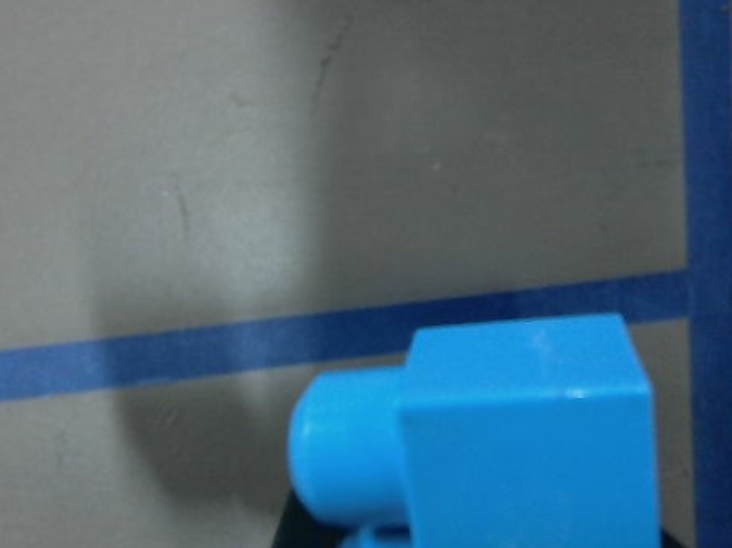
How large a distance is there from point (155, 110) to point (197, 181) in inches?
0.58

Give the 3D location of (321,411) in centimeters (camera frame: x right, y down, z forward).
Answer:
(-0.7, 2.2, 11.8)

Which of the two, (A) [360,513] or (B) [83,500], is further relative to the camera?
(B) [83,500]

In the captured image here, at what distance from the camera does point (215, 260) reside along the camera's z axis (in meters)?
0.14

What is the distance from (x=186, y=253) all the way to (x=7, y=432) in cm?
5.1

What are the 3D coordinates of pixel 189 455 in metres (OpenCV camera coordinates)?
(-0.035, 0.036, 0.152)

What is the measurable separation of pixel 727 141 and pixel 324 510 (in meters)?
0.10

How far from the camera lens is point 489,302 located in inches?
5.72

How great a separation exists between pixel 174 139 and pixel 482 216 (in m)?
0.06

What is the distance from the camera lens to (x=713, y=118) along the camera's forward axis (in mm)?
137

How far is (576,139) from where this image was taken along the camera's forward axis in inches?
5.46

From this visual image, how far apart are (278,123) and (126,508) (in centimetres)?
8.3

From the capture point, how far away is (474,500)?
0.362 feet

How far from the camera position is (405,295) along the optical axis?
0.14 m

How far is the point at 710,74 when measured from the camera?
5.34 inches

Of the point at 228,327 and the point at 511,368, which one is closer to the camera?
the point at 511,368

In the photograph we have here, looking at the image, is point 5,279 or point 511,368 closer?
point 511,368

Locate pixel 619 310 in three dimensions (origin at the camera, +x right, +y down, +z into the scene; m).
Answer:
(0.050, 0.007, 0.146)

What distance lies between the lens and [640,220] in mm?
142

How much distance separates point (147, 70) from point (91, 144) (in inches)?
0.68

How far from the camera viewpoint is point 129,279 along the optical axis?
14.5cm
